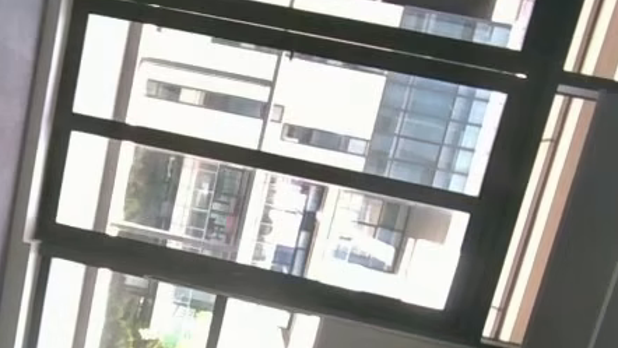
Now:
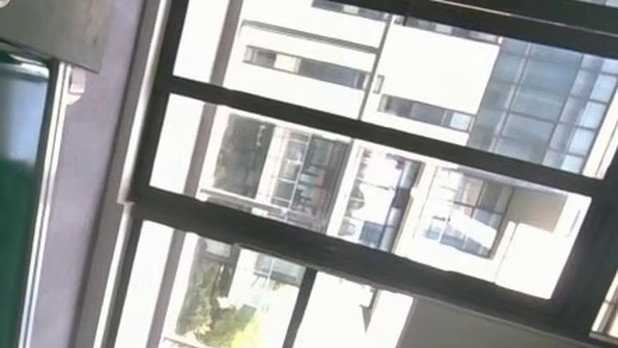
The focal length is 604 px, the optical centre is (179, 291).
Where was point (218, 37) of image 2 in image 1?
[119, 73]
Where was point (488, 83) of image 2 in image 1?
[379, 110]
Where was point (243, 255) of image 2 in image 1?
[161, 285]
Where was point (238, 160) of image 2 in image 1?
[150, 191]
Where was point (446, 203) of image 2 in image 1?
[351, 223]
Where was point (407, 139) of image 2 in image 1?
[306, 166]
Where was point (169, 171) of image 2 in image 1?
[77, 207]
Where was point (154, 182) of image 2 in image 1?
[61, 219]
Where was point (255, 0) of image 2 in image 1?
[152, 38]
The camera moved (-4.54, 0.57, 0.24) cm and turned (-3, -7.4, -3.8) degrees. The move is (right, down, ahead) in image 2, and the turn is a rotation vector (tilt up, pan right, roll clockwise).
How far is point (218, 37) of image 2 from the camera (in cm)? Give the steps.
Match in image 1: (119, 73)
Lens distortion: small
Corrected for the turn = (119, 73) rotated by (3, 7.4, 3.8) degrees = (213, 36)
Shift in x = 213 − 218 = -5 px, too small to triangulate
Estimated depth ≈ 303.3 cm
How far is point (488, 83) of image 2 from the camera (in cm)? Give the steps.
Match in image 1: (379, 110)
Lens distortion: small
Corrected for the turn = (379, 110) rotated by (3, 7.4, 3.8) degrees = (488, 81)
Shift in y = 81 − 83 = -2 px, too small to triangulate
Estimated depth ≈ 261.9 cm
